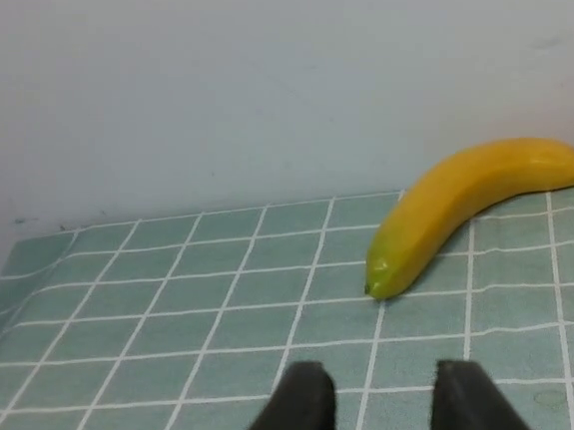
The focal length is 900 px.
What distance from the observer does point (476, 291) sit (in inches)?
18.82

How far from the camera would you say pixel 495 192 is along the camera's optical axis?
549 millimetres

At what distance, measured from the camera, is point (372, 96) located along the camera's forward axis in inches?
22.19

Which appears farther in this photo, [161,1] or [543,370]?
[161,1]

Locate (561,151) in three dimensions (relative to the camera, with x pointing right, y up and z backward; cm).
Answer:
(17.1, 4.0, -55.1)

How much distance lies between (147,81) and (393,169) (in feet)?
0.55

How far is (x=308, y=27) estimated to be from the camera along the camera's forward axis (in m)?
0.55

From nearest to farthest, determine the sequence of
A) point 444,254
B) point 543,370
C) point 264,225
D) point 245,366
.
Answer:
point 543,370
point 245,366
point 444,254
point 264,225

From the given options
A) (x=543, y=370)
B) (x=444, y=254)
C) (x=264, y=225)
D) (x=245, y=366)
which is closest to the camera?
(x=543, y=370)

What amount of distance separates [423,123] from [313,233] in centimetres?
10.0

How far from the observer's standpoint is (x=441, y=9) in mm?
529

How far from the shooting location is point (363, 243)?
54.9 centimetres

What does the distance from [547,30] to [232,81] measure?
19.6 centimetres

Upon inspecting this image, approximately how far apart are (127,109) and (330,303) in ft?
0.64

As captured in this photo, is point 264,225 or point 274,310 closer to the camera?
point 274,310

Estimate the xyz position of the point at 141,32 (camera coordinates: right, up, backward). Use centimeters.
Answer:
(-8.8, 11.2, -55.9)

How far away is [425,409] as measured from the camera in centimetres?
40.6

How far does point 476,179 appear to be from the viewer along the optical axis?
21.25 inches

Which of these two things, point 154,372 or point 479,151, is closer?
point 154,372

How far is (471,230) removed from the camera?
53.6 cm

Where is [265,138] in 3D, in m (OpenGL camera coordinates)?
(-0.014, 0.050, -0.589)

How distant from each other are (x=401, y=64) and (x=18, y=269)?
11.29 inches

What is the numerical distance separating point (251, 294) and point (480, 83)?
0.628ft
